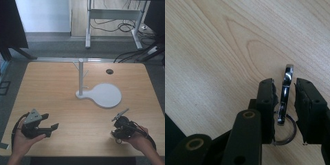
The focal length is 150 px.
Determine whether the silver metal snap clip at x=288, y=80 is located at a distance greater than 40 millimetres from the camera. True or false? True.
Determine whether the spot at pixel x=177, y=37 is located at a distance greater than 330 millimetres from the camera. True or false? False.
Determine whether the spot at pixel x=218, y=93 is located at a distance greater than 70 millimetres from the camera. True or false? True.
Determine whether the spot at pixel x=240, y=78 is located at a distance greater than 300 millimetres from the camera. True or false? False.
Determine whether the spot at pixel x=207, y=72 is located at a distance greater than 280 millimetres from the camera. True or false? False.
Determine whether the spot at pixel x=304, y=47 is located at a distance greater than 200 millimetres from the camera. True or false? False.
Determine whether the spot at pixel x=273, y=88 is positioned at a distance of less than 60 millimetres from the camera. True or false? False.
What is the true 3D distance from the spot at pixel x=328, y=137 to the silver metal snap clip at x=288, y=80? A rough figure will do. 38 millimetres.
